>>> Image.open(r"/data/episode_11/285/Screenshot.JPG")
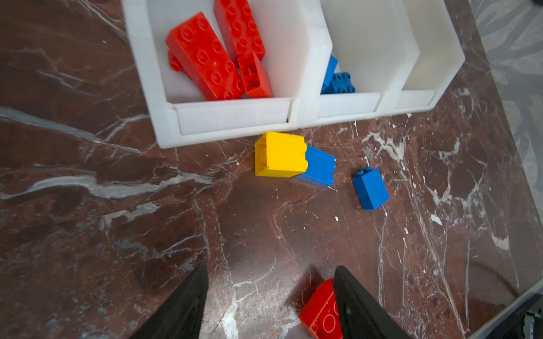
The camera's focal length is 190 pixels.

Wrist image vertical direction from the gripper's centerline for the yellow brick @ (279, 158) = Up
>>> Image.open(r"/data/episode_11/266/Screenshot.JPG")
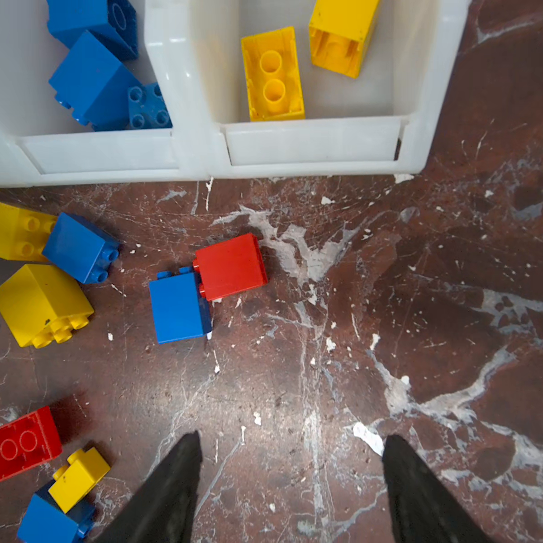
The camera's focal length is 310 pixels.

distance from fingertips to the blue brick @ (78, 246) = 0.191 metres
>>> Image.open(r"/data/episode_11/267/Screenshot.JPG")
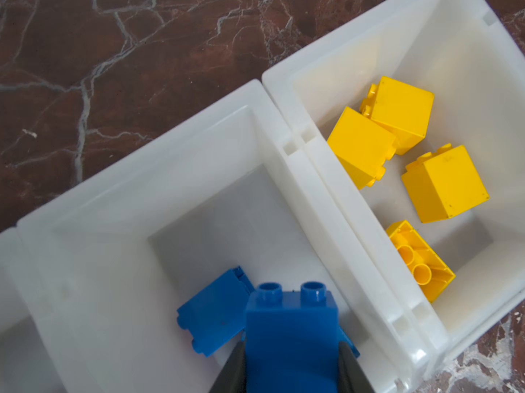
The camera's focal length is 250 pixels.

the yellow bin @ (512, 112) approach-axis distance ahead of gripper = 0.079 metres
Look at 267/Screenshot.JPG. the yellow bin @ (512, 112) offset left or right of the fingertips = 0.120 metres to the right
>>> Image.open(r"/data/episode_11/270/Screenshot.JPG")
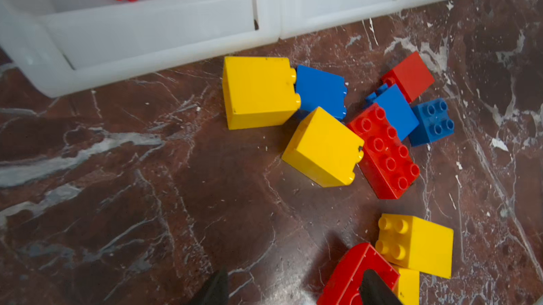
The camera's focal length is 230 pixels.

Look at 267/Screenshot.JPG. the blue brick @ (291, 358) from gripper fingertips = 0.018 metres
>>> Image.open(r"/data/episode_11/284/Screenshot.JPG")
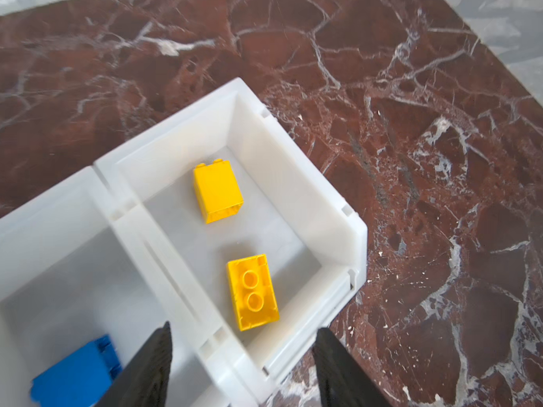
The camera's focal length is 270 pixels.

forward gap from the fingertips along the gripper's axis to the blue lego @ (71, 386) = 0.036 metres
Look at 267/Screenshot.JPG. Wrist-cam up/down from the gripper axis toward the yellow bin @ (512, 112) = Up
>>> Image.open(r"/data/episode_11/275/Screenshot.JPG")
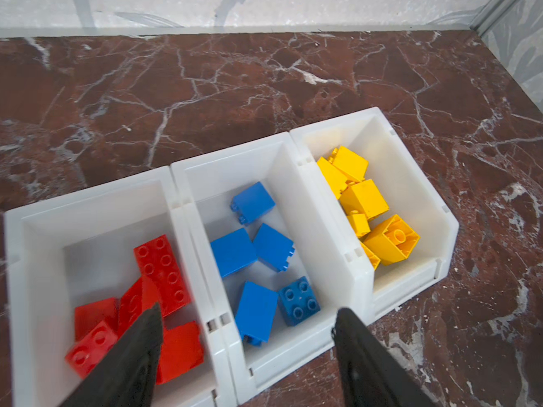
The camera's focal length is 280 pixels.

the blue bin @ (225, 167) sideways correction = 0.019 metres to the left
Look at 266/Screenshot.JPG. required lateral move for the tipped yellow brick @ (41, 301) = Left
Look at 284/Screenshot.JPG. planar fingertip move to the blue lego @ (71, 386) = 0.105 metres to the left, then 0.086 metres down
